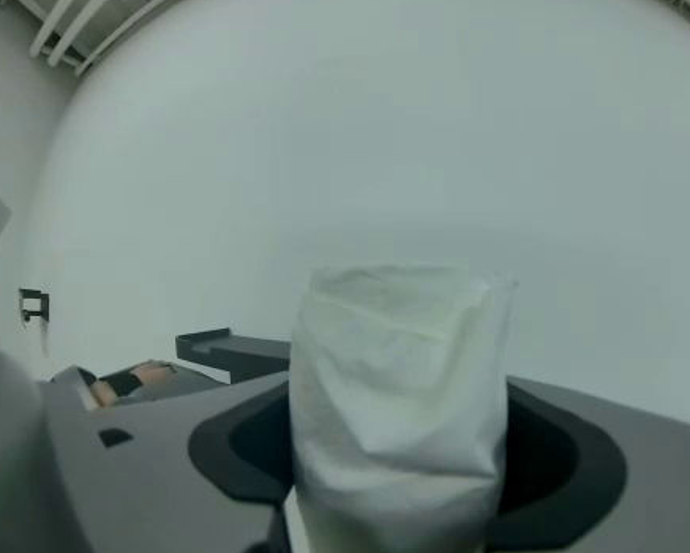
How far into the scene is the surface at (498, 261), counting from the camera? It's about 234 mm away.
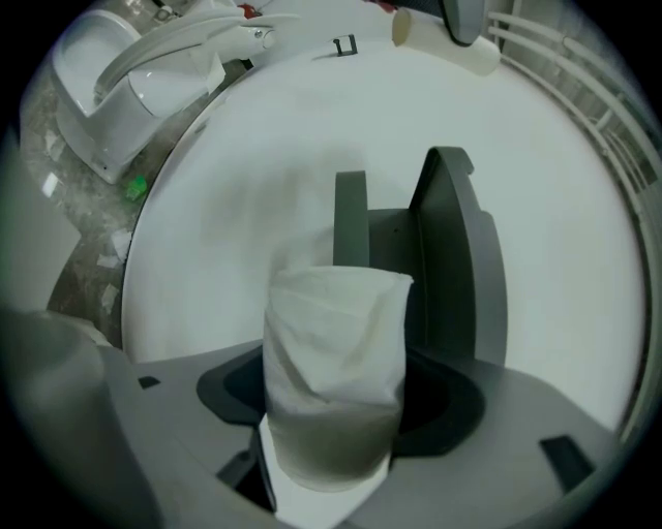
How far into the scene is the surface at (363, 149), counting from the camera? It's about 203 mm away.
